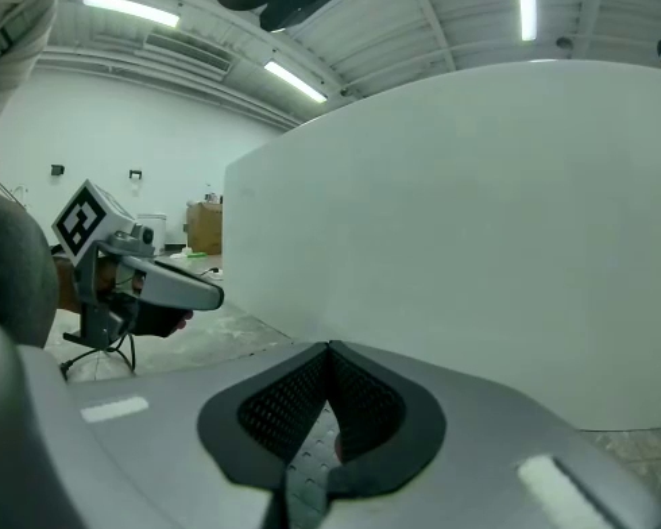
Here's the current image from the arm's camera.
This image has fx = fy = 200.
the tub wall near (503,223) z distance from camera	23 cm
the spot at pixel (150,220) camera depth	175 cm
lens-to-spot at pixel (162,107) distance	197 cm
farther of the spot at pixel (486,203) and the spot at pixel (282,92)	The spot at pixel (282,92)
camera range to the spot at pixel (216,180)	296 cm
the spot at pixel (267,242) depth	57 cm
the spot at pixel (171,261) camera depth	159 cm
